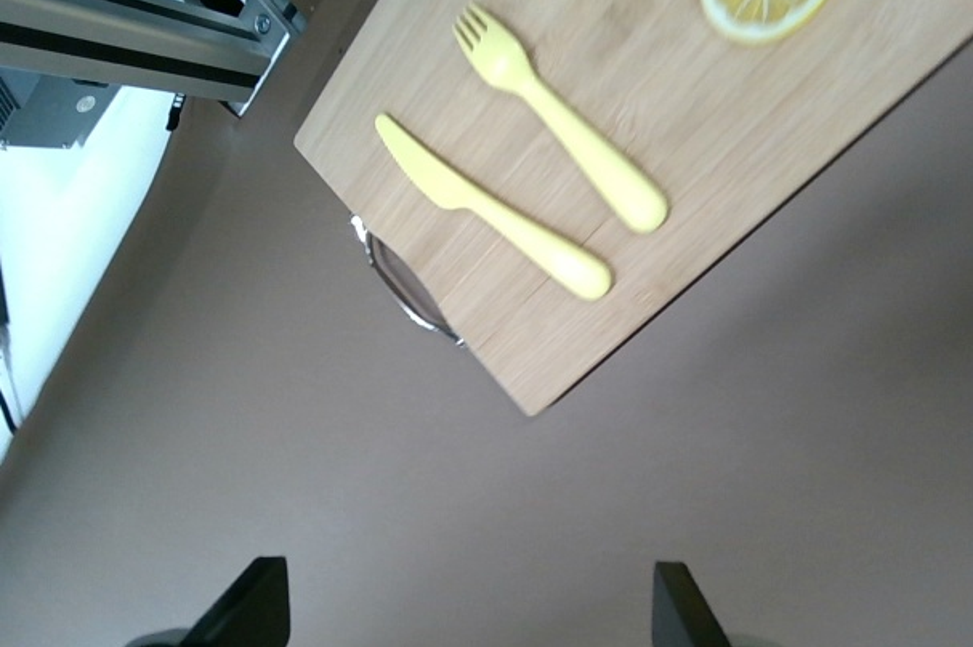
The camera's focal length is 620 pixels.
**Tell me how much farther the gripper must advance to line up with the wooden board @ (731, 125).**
15.3 cm more.

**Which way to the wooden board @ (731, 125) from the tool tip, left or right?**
Easy: right.

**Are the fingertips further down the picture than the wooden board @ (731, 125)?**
Yes.

